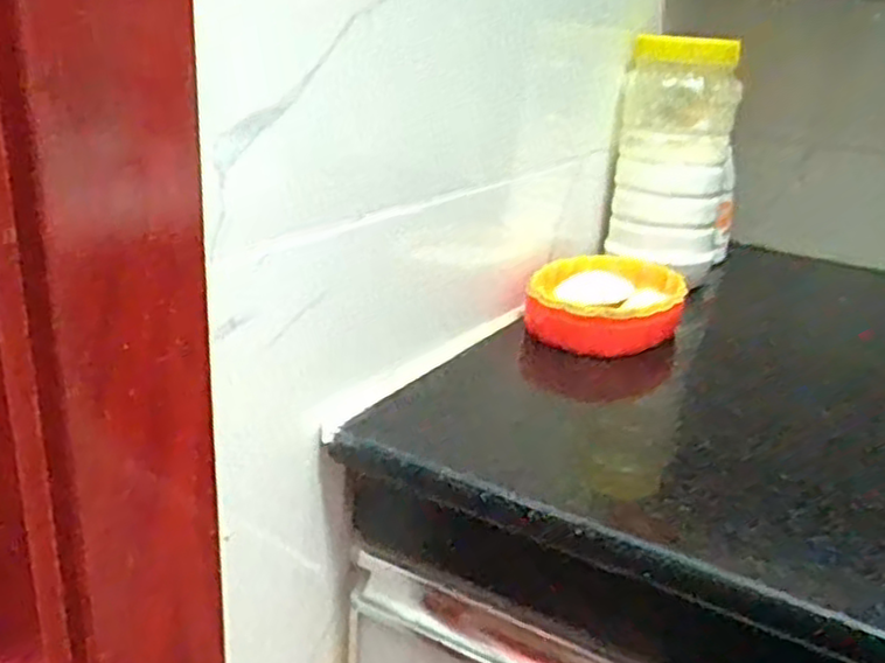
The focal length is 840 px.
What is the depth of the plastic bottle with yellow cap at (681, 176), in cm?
60.5
